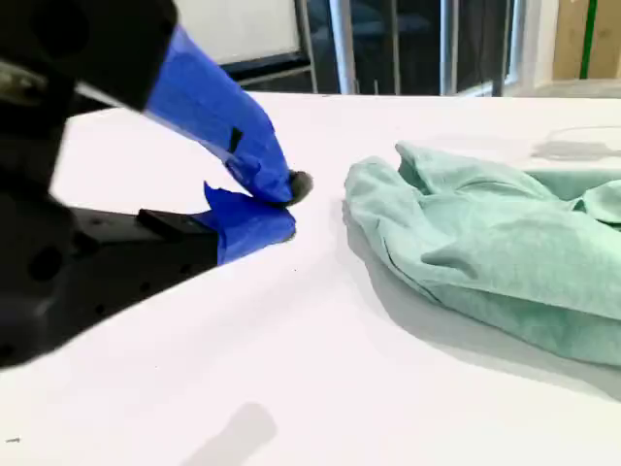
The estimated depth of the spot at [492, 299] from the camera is 13.7 cm.
